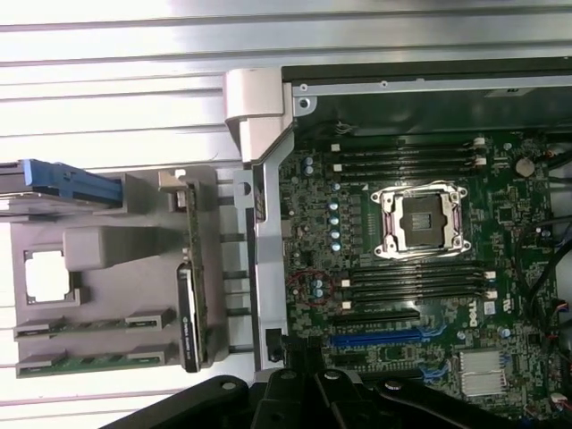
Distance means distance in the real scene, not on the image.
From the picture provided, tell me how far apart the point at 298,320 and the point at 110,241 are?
7.80 inches

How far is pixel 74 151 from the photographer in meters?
0.377

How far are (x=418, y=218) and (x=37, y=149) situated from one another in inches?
16.24

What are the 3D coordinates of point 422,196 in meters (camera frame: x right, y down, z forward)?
(0.141, -0.023, 0.362)

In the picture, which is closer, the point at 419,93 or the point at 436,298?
the point at 419,93

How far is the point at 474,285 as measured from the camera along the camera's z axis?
361 millimetres

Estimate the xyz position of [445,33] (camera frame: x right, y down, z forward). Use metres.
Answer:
(0.180, -0.208, 0.391)

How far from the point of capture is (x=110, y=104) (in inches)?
14.94

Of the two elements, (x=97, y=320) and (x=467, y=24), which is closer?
(x=97, y=320)

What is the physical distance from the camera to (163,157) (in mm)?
379

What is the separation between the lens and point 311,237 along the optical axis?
1.183 feet

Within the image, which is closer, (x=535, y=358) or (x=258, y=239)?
(x=258, y=239)

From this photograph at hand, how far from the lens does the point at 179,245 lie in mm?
370

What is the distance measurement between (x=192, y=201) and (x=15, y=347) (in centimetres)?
25.8

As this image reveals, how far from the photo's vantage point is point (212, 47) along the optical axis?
0.384 meters

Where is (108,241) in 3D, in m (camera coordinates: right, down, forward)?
(-0.121, 0.016, 0.240)

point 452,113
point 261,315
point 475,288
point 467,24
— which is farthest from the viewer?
point 467,24

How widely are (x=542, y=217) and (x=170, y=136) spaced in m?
0.405

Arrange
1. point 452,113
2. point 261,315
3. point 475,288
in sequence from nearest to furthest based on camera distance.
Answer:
point 261,315 < point 452,113 < point 475,288

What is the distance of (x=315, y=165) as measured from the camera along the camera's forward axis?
36.2 cm

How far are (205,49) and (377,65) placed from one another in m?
0.241

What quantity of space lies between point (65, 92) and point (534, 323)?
0.554 m

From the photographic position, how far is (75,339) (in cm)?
36.4
